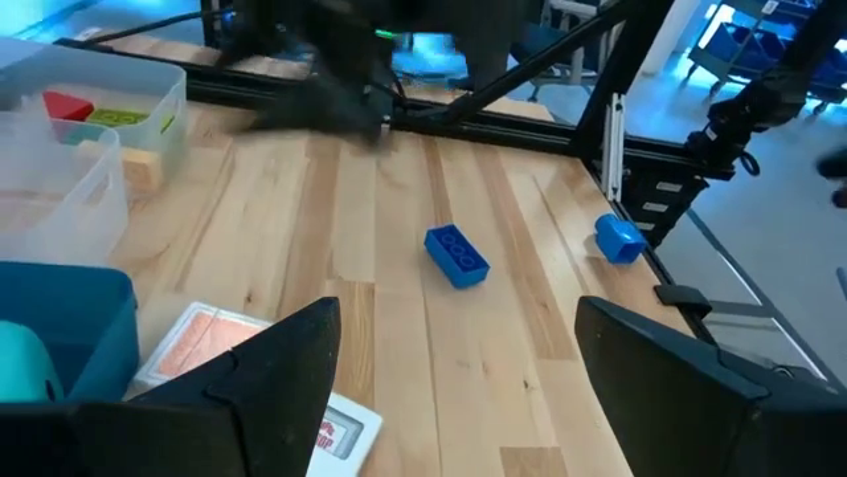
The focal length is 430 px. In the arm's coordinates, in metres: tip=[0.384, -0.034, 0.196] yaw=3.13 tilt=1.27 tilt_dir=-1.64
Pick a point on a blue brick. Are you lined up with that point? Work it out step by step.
Blue brick: pixel (454, 253)
Where the gripper would land, going straight down: below the picture
Offset right in the picture ~ 0.047 m
Offset up in the picture ~ 0.240 m
Picture right, in the arm's axes = (cos(yaw), sin(yaw)) = (cos(3.13), sin(3.13)) = (-1.000, 0.012)
Picture up, in the arm's axes = (-sin(yaw), cos(yaw)) = (-0.012, -1.000)
Move = offset right * picture right + offset up * picture up = 0.047 * (-1.000, 0.012) + 0.240 * (-0.012, -1.000) = (-0.050, -0.239) m
New position = tip + move = (0.384, -0.034) + (-0.050, -0.239) = (0.334, -0.273) m
Length of the move = sqrt((-0.050)**2 + (-0.239)**2) = 0.244 m
Lined up (within 0.02 m)? 0.244 >= 0.02, so no
